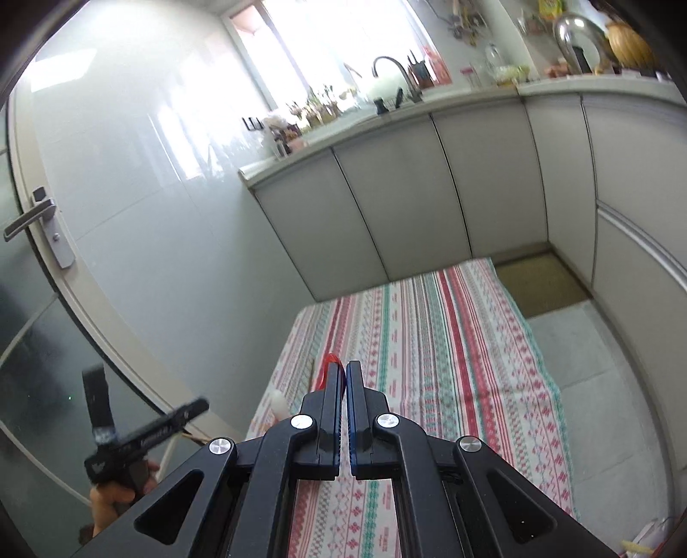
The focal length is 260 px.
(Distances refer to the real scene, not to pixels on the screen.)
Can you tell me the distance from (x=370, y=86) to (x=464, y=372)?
4.260 ft

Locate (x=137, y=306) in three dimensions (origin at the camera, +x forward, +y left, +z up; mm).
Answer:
(506, 514, -12)

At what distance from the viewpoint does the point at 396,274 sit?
1.213 meters

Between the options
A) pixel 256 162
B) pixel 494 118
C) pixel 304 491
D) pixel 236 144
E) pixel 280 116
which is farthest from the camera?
pixel 280 116

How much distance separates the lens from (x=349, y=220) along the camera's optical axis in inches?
42.83

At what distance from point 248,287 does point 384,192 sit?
0.644m

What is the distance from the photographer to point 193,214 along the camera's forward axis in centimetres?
73.3

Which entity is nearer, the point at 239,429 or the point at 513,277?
the point at 239,429

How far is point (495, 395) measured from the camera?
1.215ft

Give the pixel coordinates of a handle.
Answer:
(30,217)

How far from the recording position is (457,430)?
14.12 inches

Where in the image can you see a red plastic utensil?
(332,356)

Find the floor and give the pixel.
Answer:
(593, 356)

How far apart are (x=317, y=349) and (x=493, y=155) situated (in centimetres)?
96.5

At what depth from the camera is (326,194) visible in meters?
1.033

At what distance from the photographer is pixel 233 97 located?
999 mm

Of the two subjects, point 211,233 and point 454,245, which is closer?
point 211,233

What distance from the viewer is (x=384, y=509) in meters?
0.302

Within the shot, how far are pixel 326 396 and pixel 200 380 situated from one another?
2.302ft

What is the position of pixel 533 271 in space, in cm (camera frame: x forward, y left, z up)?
(96.8, -85.0, 13.8)
